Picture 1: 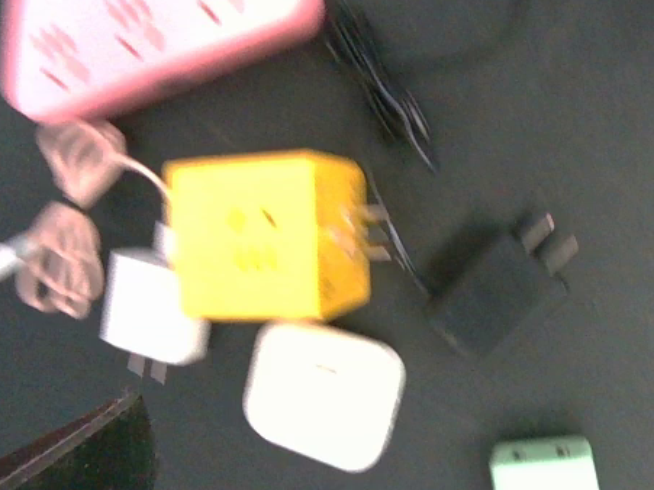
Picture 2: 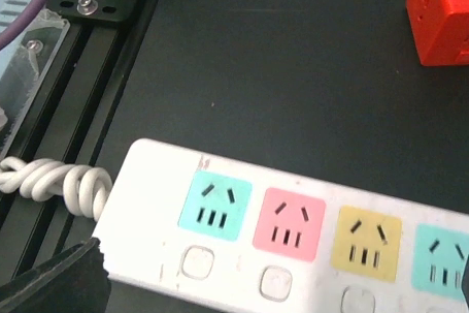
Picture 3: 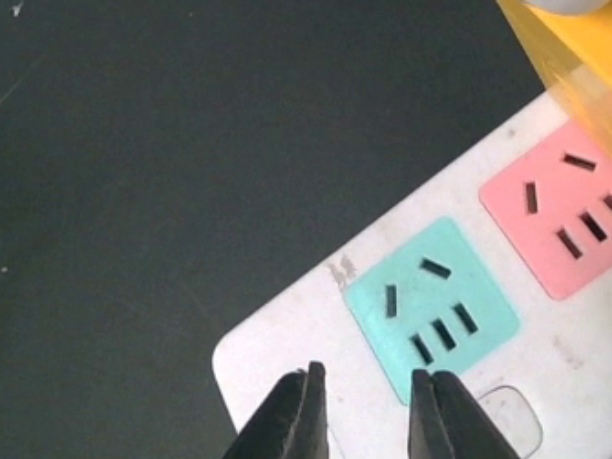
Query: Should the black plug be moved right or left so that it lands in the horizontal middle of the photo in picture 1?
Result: left
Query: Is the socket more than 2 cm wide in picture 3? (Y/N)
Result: Y.
